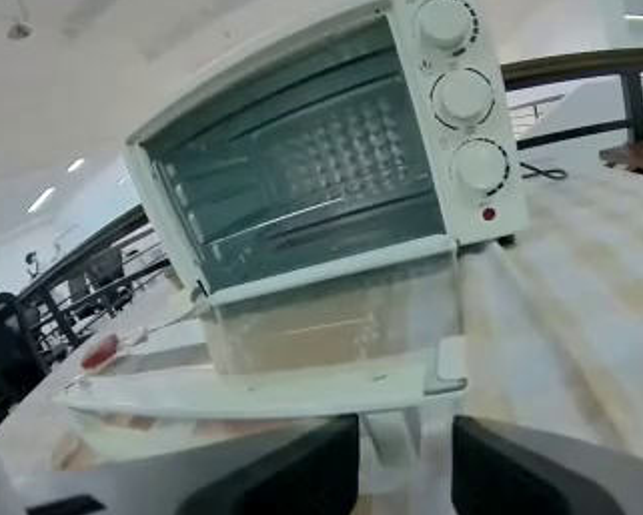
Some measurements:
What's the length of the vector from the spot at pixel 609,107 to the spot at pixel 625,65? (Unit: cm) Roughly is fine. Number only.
191
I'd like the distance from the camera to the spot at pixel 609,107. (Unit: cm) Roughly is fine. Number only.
158
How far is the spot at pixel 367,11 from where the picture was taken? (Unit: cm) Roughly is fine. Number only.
23
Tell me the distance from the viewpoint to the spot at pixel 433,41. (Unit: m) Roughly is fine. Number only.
0.21
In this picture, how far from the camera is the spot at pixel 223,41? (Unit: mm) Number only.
4349
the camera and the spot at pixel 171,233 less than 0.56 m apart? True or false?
true
